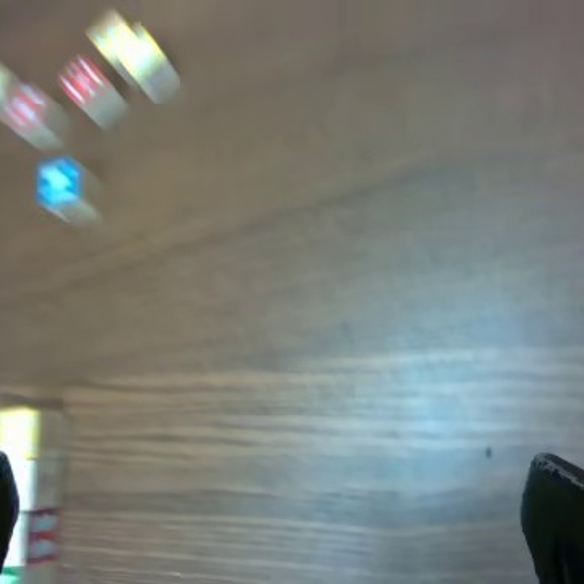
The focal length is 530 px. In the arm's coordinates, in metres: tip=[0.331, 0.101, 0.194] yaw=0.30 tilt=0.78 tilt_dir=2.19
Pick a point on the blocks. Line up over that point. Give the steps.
Blocks: at (25, 463)
Where the gripper would land: (380, 463)
Gap right in the picture ≈ -0.214 m
Gap up in the picture ≈ -0.003 m
Picture right, in the arm's axes = (cos(yaw), sin(yaw)) = (cos(0.30), sin(0.30)) = (0.955, 0.296)
Picture up, in the arm's axes = (-sin(yaw), cos(yaw)) = (-0.296, 0.955)
Move = gap right × picture right + gap up × picture up = -0.214 × (0.955, 0.296) + (-0.003) × (-0.296, 0.955) = (-0.203, -0.066) m
New position = tip + move = (0.331, 0.101) + (-0.203, -0.066) = (0.128, 0.035) m
Length of the move = √((-0.203)² + (-0.066)²) = 0.213 m
Lined up already (within 0.02 m)? 0.213 ≥ 0.02, so no
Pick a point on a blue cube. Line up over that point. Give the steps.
Blue cube: at (60, 184)
Where the gripper would land: (380, 463)
Gap right in the picture ≈ -0.217 m
Gap up in the picture ≈ 0.192 m
Picture right, in the arm's axes = (cos(yaw), sin(yaw)) = (cos(0.30), sin(0.30)) = (0.955, 0.296)
Picture up, in the arm's axes = (-sin(yaw), cos(yaw)) = (-0.296, 0.955)
Move = gap right × picture right + gap up × picture up = -0.217 × (0.955, 0.296) + 0.192 × (-0.296, 0.955) = (-0.264, 0.119) m
New position = tip + move = (0.331, 0.101) + (-0.264, 0.119) = (0.067, 0.220) m
Length of the move = √((-0.264)² + 0.119²) = 0.290 m
Lined up already (within 0.02 m)? 0.290 ≥ 0.02, so no
